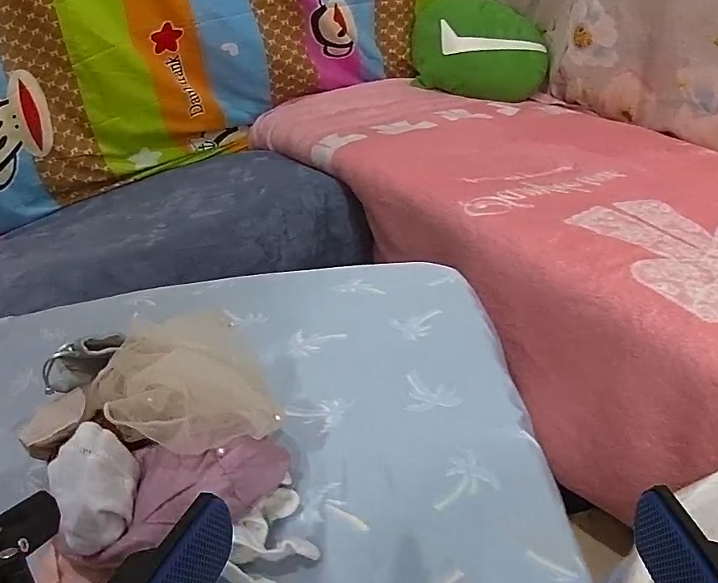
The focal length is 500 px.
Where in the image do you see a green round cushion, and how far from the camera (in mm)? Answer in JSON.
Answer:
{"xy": [482, 51], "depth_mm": 1122}

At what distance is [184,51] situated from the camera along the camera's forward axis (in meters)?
0.901

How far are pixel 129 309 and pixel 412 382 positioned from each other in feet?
1.121

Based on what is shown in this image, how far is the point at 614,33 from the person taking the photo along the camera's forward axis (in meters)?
0.906

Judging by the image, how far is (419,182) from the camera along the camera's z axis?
0.656 meters

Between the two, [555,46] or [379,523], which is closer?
[379,523]

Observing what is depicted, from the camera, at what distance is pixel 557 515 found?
0.876 ft

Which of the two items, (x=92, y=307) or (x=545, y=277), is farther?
(x=92, y=307)

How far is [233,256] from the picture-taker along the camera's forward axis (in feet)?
2.497

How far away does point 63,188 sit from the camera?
0.895 metres

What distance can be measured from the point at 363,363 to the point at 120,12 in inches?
33.80

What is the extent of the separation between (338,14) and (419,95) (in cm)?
28.1

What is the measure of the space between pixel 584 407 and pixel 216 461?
354 mm

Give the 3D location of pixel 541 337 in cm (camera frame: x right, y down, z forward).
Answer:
(18.4, 4.4, 48.0)

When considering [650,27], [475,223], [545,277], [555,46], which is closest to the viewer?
[545,277]

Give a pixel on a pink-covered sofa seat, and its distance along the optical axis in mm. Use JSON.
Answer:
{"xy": [715, 320], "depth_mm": 348}

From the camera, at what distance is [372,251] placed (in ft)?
2.909

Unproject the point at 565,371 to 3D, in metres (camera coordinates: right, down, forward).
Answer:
(0.203, 0.077, 0.458)

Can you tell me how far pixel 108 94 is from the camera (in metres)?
0.852
